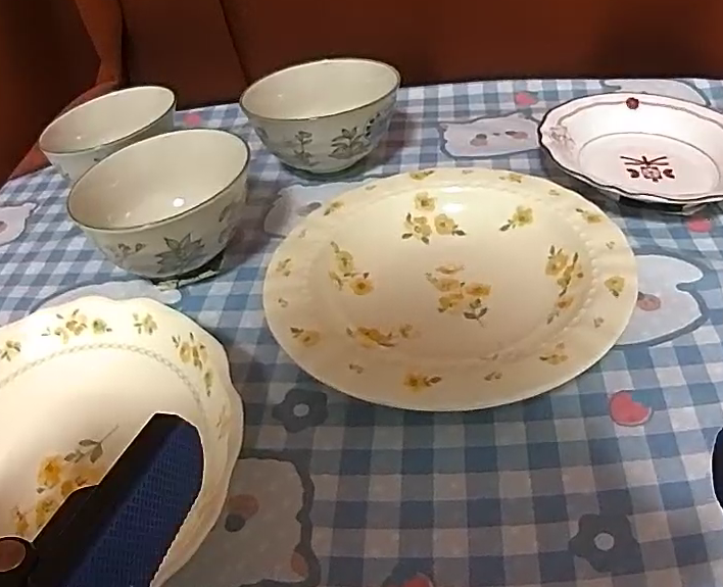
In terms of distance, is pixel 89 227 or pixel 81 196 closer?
pixel 89 227

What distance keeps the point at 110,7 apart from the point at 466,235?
416 mm

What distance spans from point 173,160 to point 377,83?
177 millimetres

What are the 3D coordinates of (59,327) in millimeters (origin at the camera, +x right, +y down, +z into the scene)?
(-182, 23, 348)

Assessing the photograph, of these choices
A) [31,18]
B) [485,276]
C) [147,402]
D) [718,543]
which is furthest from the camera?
[31,18]

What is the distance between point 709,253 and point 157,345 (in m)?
0.344

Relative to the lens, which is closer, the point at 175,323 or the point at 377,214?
the point at 175,323

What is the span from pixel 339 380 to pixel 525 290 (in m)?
0.129

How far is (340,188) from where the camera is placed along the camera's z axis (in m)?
0.480

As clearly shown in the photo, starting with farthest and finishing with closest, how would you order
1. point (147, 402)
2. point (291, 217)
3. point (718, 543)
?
point (291, 217) → point (147, 402) → point (718, 543)

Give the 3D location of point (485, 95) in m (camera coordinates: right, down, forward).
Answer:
(0.118, -0.192, 0.580)

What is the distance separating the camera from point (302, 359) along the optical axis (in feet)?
0.983

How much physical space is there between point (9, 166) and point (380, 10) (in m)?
0.464

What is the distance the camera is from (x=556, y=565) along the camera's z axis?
0.770 feet

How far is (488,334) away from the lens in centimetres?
33.0

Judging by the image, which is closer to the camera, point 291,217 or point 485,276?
point 485,276

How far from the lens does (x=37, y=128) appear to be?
2.190 feet

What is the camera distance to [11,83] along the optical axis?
618 millimetres

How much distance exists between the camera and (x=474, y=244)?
38.8 centimetres

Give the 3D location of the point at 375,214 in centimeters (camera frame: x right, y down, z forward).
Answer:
(0.9, -5.0, 39.8)

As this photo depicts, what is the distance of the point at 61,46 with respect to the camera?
0.655m

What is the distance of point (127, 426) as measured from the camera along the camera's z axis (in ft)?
1.026

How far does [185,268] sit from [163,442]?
299mm
